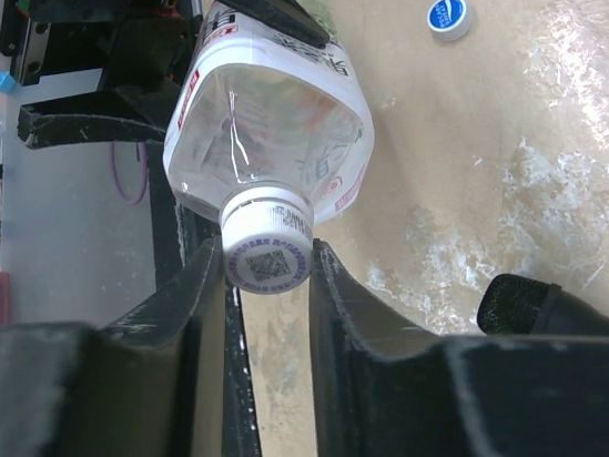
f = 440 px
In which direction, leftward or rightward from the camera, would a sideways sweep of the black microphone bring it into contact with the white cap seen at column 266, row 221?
Leftward.
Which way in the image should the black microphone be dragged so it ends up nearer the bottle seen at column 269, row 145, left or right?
Left.
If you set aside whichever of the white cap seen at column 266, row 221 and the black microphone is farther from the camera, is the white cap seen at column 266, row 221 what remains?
Yes.
